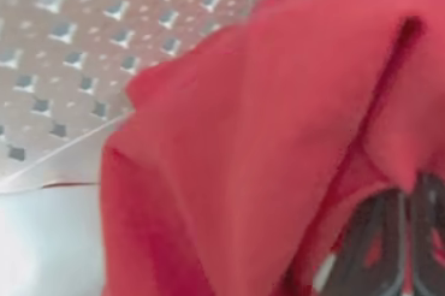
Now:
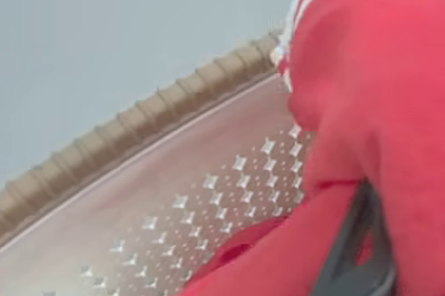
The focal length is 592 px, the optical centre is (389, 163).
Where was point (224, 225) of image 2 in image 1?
[226, 1]
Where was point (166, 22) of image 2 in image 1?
out of view
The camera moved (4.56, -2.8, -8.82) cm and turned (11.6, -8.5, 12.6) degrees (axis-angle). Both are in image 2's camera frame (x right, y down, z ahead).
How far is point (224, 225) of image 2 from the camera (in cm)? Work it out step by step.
Match in image 1: (226, 1)
Lens distortion: small
With the camera's turn undone = (226, 1) rotated by (-11.6, 8.5, -12.6) degrees = (304, 154)
Parallax in x = 304 - 224 = 80 px
Pixels from centre = 304 - 389 = -85 px
Depth = (focal length × move right - pixels from centre × move ahead) / parallax = (592 × 4.56 - (-85) × (-8.82)) / 80 = (2699.52 - 749.7) / 80 = 1949.82 / 80 = 24.4 cm
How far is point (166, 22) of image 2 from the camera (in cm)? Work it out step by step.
Match in image 1: out of view, so can't triangulate
Depth by eye ≈ 35.1 cm
